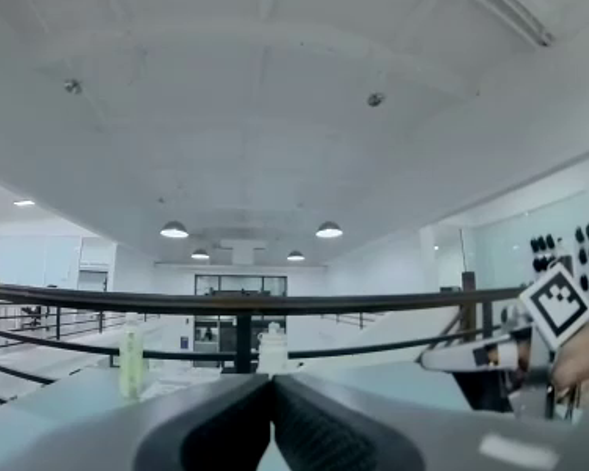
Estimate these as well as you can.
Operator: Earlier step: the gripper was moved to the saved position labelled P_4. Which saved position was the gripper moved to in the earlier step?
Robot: The gripper was moved to the saved position P_4.
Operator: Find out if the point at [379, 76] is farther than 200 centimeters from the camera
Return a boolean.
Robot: True
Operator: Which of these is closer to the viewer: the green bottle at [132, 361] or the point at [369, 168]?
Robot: green bottle at [132, 361]
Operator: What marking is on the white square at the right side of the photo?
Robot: It has a black and white blocky marker pattern, like a simple square code.
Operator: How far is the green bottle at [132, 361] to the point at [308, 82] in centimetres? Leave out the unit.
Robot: 332
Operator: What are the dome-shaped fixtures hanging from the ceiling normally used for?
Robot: They are lamps used to light up the room.
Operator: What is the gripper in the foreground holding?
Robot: Nothing, its jaws look empty
